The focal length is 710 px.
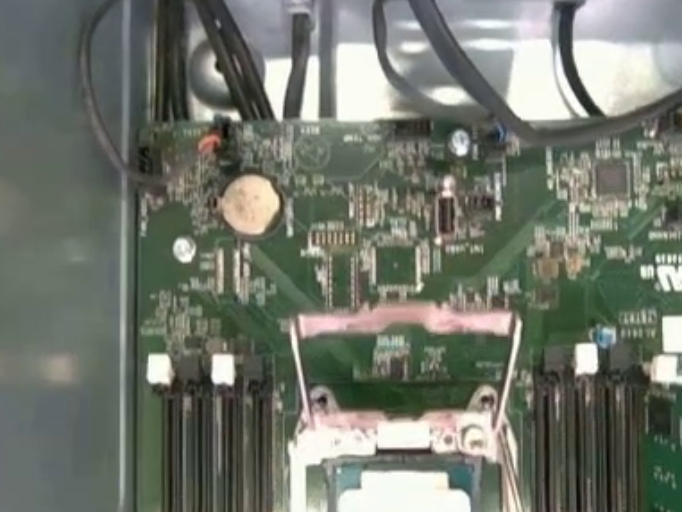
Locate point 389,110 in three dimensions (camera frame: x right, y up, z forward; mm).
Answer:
(18, 52, 259)

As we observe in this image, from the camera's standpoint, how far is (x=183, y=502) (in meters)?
0.237

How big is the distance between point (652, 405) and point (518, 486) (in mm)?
51

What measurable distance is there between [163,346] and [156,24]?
11.8 centimetres

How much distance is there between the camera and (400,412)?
23.5cm

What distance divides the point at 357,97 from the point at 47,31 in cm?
10.9

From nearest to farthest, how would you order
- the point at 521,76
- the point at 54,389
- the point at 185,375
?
the point at 54,389 → the point at 185,375 → the point at 521,76

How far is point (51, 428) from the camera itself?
0.615 feet

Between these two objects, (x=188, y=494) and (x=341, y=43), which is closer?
(x=188, y=494)

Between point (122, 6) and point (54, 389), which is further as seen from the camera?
point (122, 6)

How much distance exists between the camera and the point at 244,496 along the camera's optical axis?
236mm

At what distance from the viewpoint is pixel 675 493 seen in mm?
204

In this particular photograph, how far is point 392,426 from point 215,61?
0.145m

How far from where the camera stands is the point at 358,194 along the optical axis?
0.244 metres

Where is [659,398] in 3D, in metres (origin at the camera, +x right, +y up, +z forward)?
(0.099, -0.044, 0.215)

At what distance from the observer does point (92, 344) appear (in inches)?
8.45

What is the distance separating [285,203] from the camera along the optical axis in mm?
245

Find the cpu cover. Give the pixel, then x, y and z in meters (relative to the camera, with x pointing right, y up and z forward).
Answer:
[405, 319], at (0.022, -0.022, 0.238)
